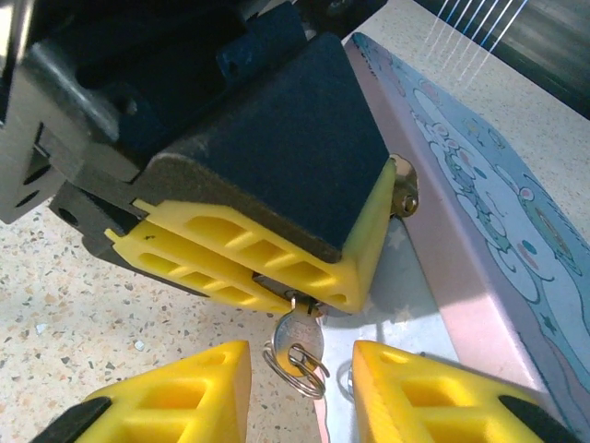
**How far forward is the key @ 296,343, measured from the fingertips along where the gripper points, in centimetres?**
0.8 centimetres

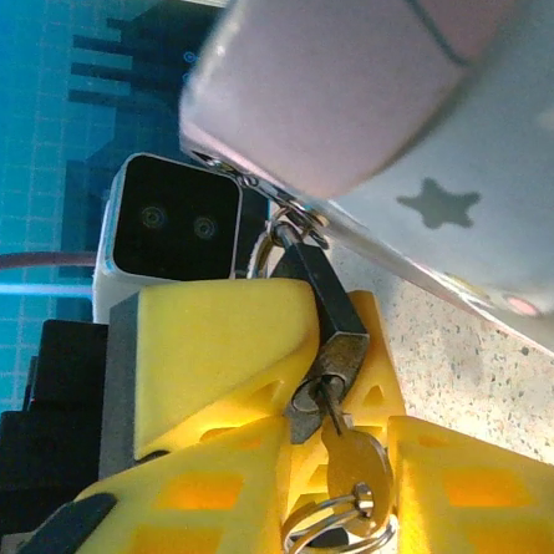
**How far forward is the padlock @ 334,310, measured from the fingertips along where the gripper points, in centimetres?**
0.7 centimetres

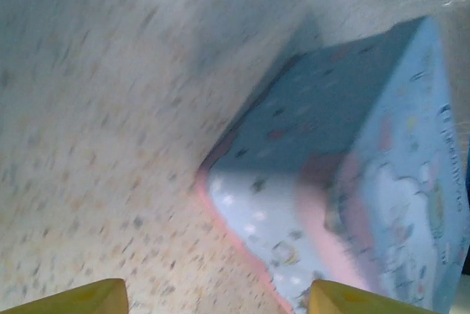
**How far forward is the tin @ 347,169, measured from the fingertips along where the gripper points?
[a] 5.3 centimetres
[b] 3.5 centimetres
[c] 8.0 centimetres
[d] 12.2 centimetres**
b

